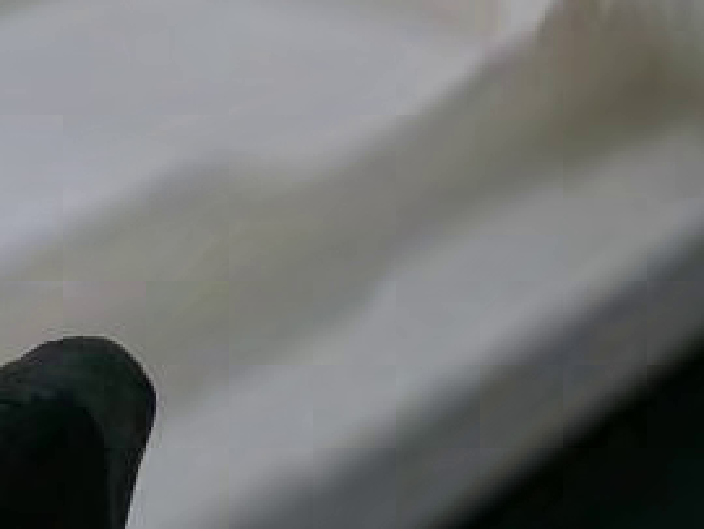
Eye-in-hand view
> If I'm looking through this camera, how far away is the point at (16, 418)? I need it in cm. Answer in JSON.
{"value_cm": 7.9}
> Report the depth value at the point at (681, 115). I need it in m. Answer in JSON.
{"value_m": 0.185}
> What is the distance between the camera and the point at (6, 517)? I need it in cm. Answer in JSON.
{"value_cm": 7.3}
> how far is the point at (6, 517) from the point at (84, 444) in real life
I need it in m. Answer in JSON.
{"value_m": 0.012}
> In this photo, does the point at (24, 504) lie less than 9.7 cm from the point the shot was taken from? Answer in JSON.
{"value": true}
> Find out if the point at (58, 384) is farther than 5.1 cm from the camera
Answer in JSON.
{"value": true}
